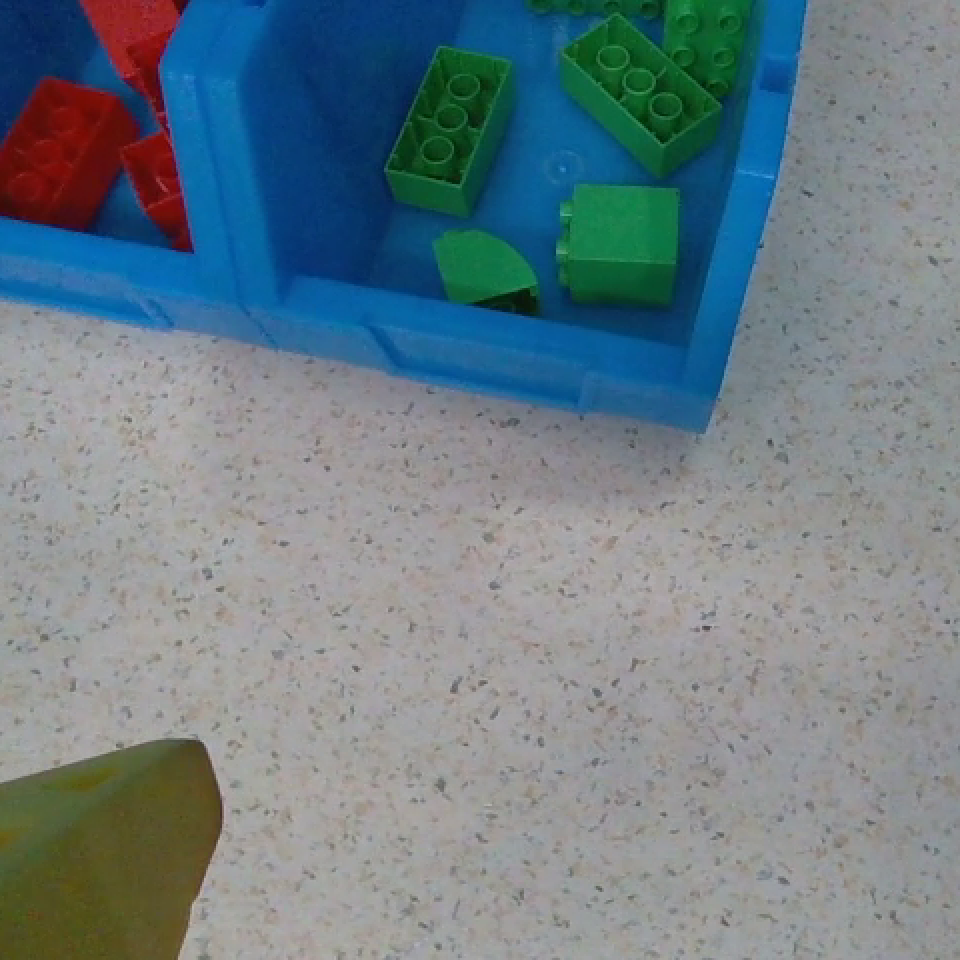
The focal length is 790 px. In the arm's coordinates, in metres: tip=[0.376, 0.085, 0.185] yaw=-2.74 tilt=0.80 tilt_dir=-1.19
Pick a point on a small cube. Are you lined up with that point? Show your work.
Small cube: pixel (619, 245)
Going straight down, the gripper lands at: (595, 770)
Error right in the image ≈ 0.009 m
Error up in the image ≈ 0.172 m
Image right, in the arm's axes = (cos(yaw), sin(yaw)) = (cos(-2.74), sin(-2.74)) = (-0.920, -0.391)
Image up, in the arm's axes = (-sin(yaw), cos(yaw)) = (0.391, -0.920)
Move = error right · image right + error up · image up = 0.009 · (-0.920, -0.391) + 0.172 · (0.391, -0.920) = (0.059, -0.162) m
Target = tip + move = (0.376, 0.085) + (0.059, -0.162) = (0.435, -0.077) m
Length of the move = √(0.059² + (-0.162)²) = 0.172 m
Lined up (within 0.02 m)? 0.172 ≥ 0.02, so no
